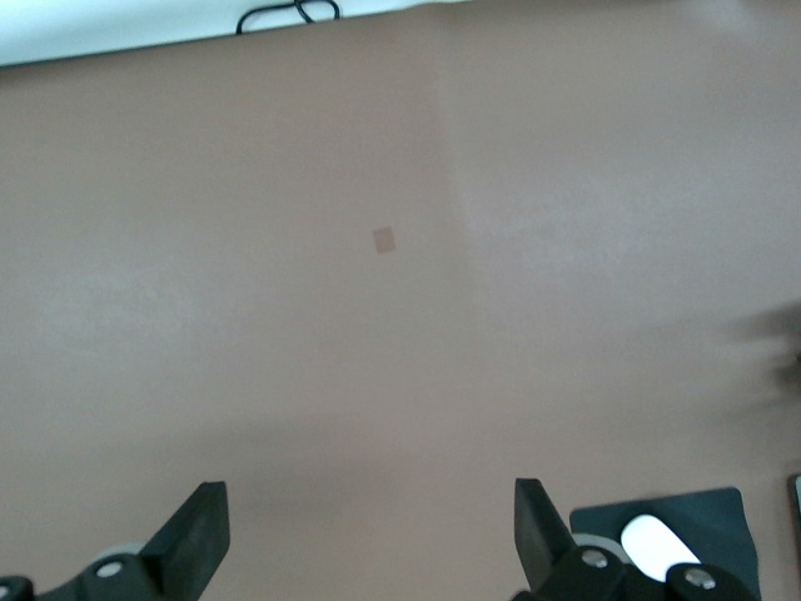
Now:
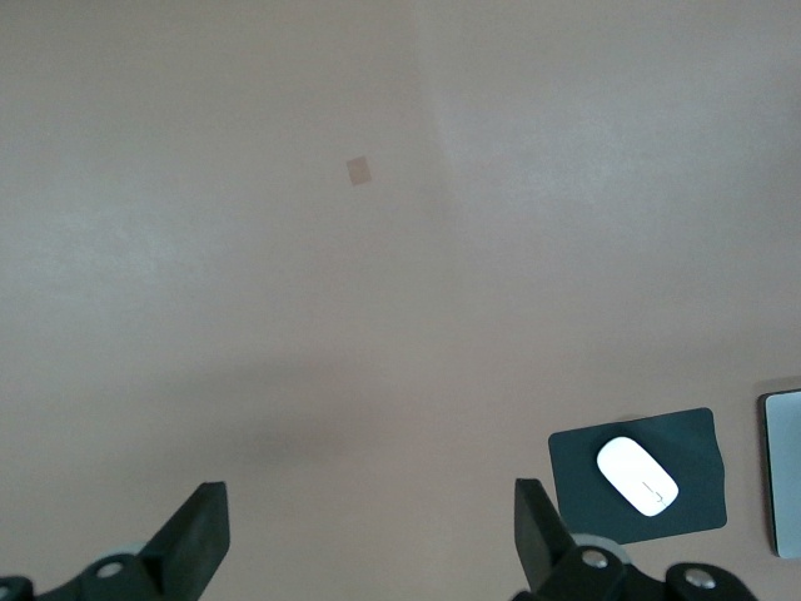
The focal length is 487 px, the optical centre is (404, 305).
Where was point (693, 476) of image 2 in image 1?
[725, 561]
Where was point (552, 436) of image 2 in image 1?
[573, 511]
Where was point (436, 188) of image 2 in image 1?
[458, 258]
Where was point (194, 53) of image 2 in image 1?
[235, 128]
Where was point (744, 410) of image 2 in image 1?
[774, 491]
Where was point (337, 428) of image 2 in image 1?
[352, 497]
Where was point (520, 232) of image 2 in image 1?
[540, 302]
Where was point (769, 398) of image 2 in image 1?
[797, 479]
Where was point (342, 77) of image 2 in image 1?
[372, 153]
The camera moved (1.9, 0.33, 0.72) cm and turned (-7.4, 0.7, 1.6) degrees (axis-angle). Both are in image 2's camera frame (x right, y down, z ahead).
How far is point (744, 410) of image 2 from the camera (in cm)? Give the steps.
Same point in image 1: (774, 491)
Lens distortion: small
With the camera's turn undone = (774, 491) rotated by (7.4, -0.7, -1.6) degrees = (755, 411)
Parallax in x = 755 − 744 = 11 px
Pixels from centre = 755 − 404 = 351 px
Depth = (focal length × move right − pixels from centre × move ahead) ÷ parallax = (487 × 1.9 − 351 × 0.72) ÷ 11 = (925.3 − 252.72) ÷ 11 = 672.58 ÷ 11 = 61.1 cm
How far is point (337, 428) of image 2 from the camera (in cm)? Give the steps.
Same point in image 1: (352, 497)
Lens distortion: small
With the camera's turn undone = (352, 497) rotated by (7.4, -0.7, -1.6) degrees = (353, 429)
Parallax in x = 353 − 337 = 16 px
Pixels from centre = 353 − 404 = -51 px
Depth = (focal length × move right − pixels from centre × move ahead) ÷ parallax = (487 × 1.9 − (-51) × 0.72) ÷ 16 = (925.3 − (-36.72)) ÷ 16 = 962.02 ÷ 16 = 60.1 cm
